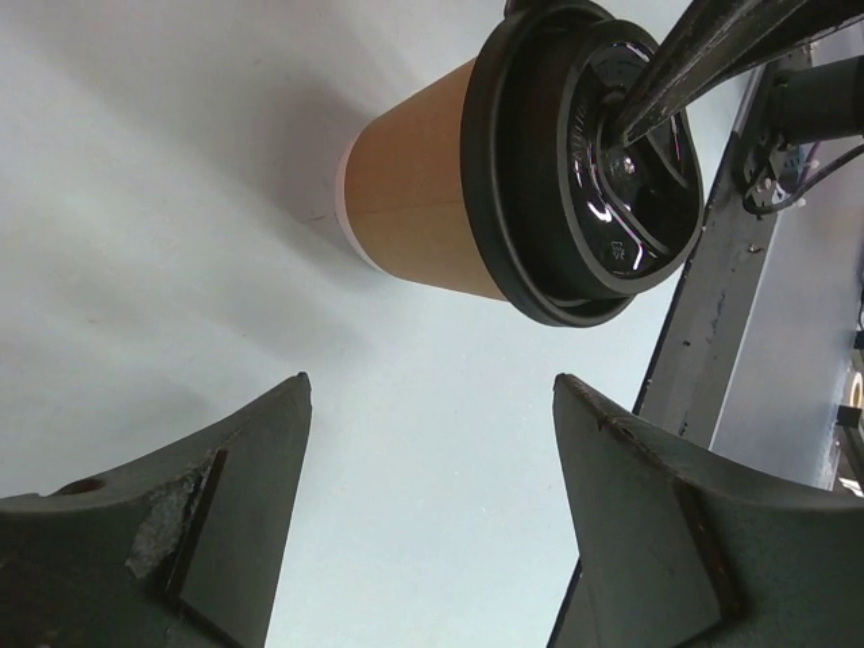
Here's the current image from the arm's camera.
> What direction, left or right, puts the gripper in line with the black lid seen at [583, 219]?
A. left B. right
B
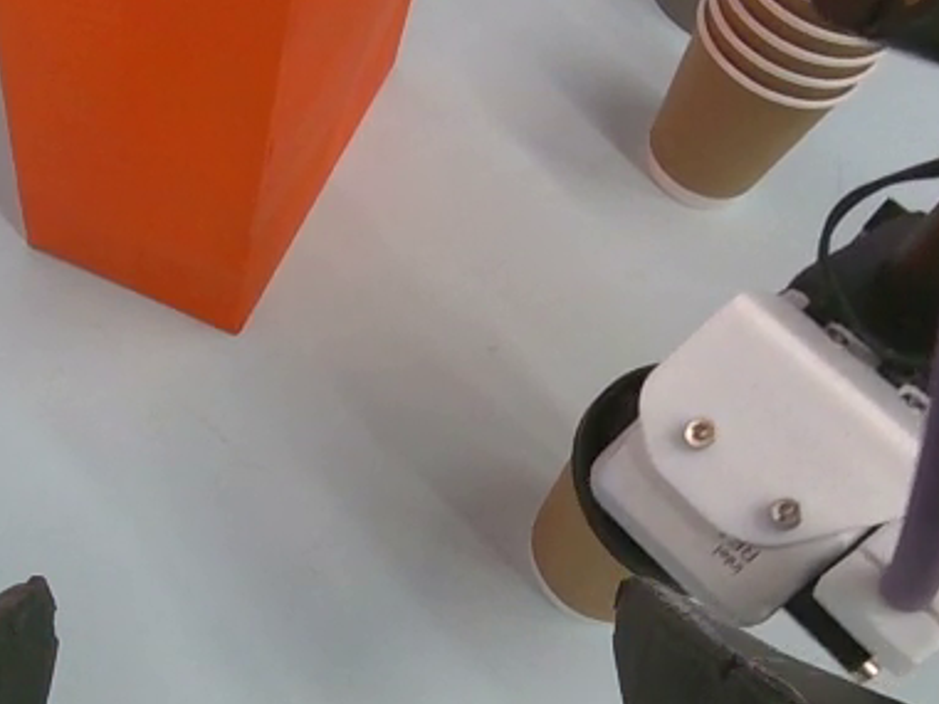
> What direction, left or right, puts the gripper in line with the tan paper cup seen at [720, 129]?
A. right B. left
A
